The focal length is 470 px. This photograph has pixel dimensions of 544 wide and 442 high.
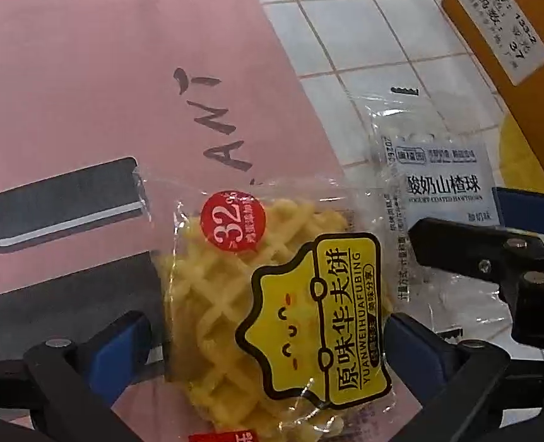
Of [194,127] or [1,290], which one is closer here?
[1,290]

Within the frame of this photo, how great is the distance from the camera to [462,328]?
0.618 feet

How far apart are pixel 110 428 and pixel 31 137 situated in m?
0.134

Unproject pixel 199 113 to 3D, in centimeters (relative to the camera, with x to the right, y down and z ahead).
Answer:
(-2.9, -4.3, 18.6)

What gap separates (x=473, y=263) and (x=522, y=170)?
11.3 cm

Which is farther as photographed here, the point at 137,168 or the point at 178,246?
the point at 137,168

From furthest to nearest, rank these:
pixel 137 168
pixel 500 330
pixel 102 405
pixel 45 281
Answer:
pixel 500 330 > pixel 137 168 > pixel 45 281 > pixel 102 405

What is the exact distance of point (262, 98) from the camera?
0.645 ft

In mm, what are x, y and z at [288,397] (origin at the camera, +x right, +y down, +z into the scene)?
(5, 49, 126)

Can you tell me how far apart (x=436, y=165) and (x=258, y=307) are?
0.356 ft

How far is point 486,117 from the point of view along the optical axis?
233 mm

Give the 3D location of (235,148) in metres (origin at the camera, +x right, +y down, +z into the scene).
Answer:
(-0.014, -0.029, 0.185)

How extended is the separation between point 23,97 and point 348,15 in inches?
6.44

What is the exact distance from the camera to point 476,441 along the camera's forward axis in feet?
0.200

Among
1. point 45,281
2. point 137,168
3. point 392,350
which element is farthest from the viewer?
point 137,168

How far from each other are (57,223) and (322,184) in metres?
0.104

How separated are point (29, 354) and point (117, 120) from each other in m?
0.111

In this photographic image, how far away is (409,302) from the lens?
0.185 meters

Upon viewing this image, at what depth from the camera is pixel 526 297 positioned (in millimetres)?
108

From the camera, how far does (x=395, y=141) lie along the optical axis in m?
0.204

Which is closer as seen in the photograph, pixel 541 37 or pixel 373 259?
pixel 373 259

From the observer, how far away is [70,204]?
6.30 inches

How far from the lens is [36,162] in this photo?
6.34 inches
